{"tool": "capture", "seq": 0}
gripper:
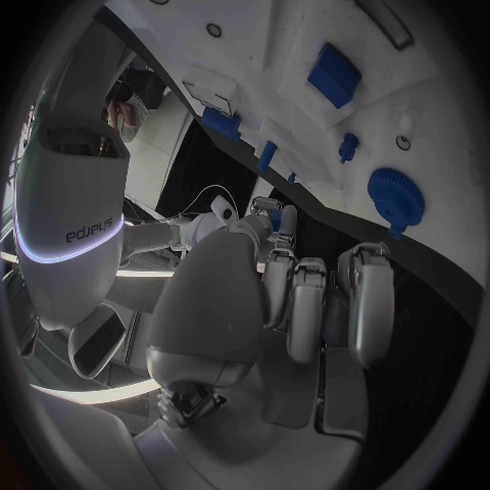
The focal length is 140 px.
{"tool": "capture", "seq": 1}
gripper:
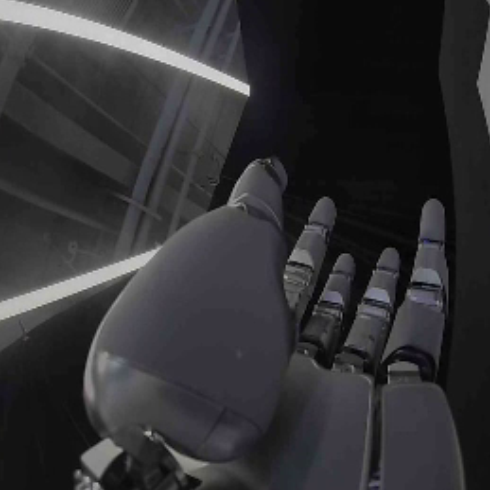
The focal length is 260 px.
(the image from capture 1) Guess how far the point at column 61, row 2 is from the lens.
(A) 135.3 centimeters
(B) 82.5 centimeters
A
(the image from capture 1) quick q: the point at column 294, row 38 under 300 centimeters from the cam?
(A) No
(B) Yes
B
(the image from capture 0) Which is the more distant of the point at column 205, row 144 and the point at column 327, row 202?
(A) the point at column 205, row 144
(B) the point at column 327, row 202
A
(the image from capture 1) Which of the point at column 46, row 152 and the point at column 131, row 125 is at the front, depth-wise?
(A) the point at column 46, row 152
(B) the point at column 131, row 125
A
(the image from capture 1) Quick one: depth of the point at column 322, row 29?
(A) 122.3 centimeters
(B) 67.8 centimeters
A
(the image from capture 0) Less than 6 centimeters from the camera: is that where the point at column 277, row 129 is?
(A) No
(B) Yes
A
